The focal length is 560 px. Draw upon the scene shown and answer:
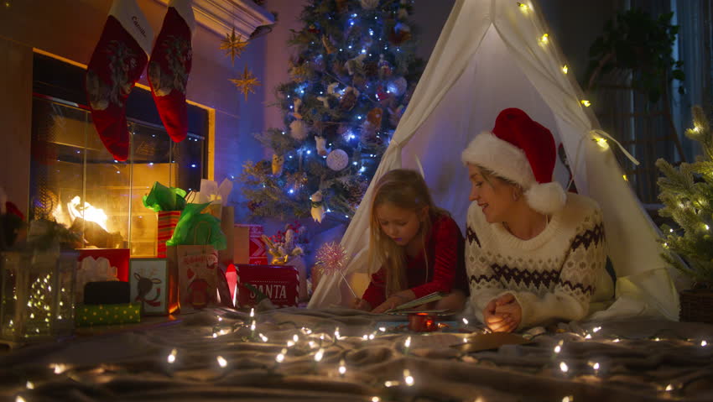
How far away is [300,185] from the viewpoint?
3611 millimetres

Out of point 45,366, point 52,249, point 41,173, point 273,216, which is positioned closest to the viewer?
point 45,366

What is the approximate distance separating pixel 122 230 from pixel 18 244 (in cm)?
143

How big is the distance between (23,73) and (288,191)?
5.46 feet

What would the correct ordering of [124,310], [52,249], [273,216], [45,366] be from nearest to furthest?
[45,366]
[52,249]
[124,310]
[273,216]

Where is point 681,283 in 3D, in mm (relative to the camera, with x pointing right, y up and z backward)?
(1290, -326, -2234)

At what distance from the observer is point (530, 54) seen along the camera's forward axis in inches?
95.1

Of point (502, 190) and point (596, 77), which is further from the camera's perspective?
point (596, 77)

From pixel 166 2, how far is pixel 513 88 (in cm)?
211

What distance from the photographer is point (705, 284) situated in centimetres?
209

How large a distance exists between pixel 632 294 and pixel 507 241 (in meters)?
0.58

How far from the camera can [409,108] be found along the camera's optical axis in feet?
8.79

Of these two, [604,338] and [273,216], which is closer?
[604,338]

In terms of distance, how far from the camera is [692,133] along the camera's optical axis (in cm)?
213

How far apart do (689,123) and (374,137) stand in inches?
100

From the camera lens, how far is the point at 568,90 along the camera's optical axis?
2342 millimetres

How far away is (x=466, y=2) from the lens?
2632 mm

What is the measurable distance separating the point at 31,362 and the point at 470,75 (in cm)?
238

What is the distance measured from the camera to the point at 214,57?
395 cm

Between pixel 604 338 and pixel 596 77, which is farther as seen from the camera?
pixel 596 77

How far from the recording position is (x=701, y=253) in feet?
6.77

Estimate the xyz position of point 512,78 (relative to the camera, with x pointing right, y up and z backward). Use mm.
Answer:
(808, 636, -2924)

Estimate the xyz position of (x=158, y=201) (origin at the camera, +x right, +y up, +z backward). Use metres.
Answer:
(-0.94, 0.00, -2.67)
